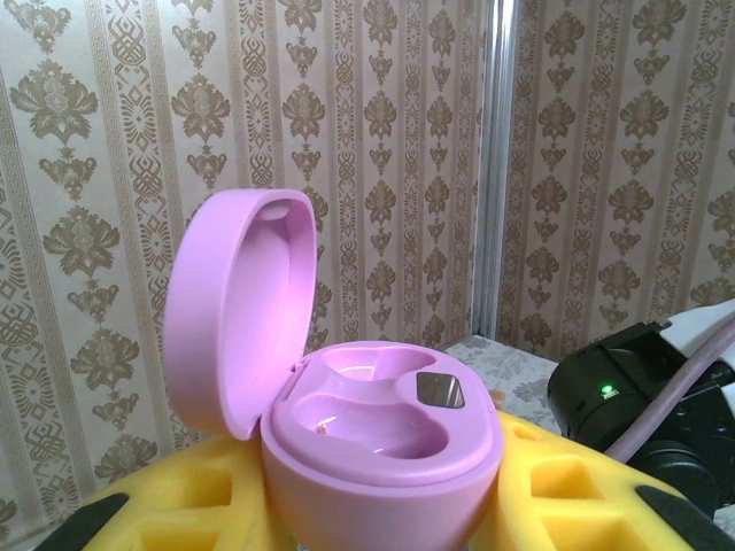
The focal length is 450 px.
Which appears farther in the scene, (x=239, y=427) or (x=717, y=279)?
(x=717, y=279)

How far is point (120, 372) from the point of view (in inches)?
20.19

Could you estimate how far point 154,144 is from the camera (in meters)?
0.489

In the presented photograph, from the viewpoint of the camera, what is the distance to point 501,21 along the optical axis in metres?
0.808

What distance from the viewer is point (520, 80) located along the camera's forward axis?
825 millimetres

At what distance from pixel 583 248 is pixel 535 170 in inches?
6.70

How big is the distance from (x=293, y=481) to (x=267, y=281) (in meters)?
0.046

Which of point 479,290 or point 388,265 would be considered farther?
point 479,290

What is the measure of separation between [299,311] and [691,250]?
0.765m

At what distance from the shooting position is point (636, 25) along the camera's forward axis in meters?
0.674

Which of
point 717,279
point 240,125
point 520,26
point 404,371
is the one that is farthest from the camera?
point 520,26

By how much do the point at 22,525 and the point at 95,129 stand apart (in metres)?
0.428

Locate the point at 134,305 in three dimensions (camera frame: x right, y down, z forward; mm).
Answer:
(-271, 34, 510)

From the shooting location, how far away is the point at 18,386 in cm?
45.0

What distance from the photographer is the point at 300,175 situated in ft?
2.036

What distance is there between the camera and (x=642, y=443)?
172 millimetres

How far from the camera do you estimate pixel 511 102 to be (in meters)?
0.847

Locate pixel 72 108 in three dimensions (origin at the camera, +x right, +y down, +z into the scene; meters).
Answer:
(-0.293, -0.165, 0.434)

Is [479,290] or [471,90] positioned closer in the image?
[471,90]

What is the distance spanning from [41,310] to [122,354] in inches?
3.74

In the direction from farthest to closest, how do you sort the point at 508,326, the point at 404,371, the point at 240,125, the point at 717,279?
the point at 508,326, the point at 717,279, the point at 240,125, the point at 404,371

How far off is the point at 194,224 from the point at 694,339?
0.229m

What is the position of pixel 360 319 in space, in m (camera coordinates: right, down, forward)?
(-0.019, 0.073, 0.755)
